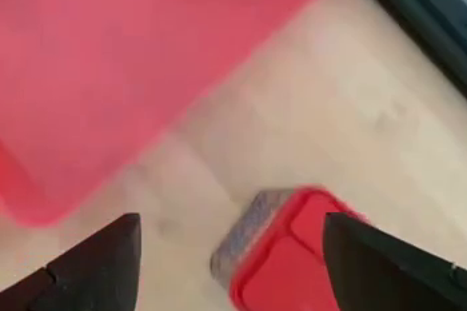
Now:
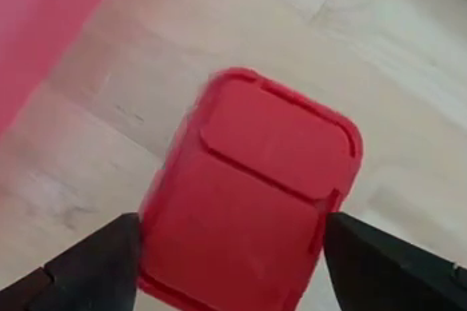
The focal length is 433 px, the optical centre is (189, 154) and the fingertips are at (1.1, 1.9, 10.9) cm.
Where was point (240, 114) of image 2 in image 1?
[315, 218]
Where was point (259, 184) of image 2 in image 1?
[314, 260]
